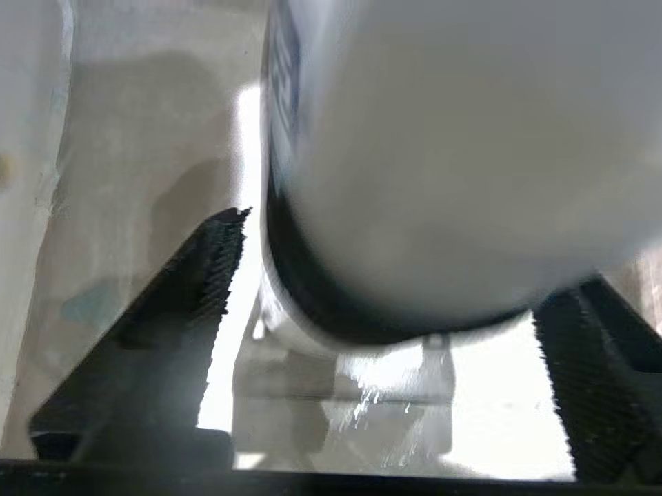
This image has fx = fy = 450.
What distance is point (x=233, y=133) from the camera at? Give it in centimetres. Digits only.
27.7
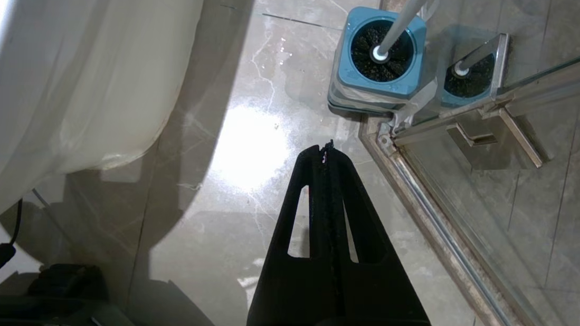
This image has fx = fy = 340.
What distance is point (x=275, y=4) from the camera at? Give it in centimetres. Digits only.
59.5
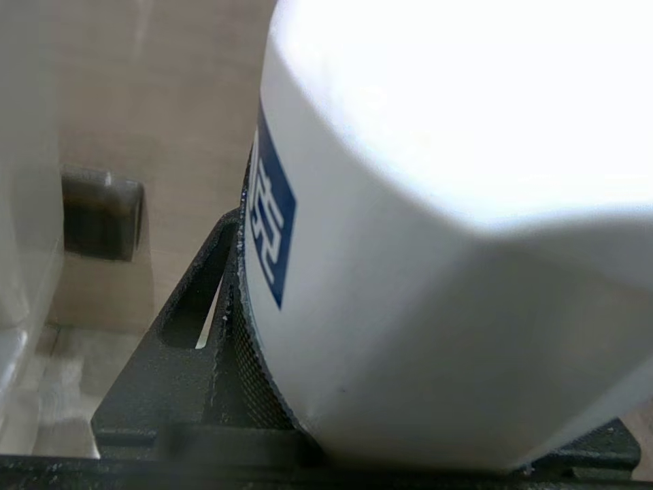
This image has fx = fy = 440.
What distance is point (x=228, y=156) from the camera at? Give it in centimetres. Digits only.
57.1
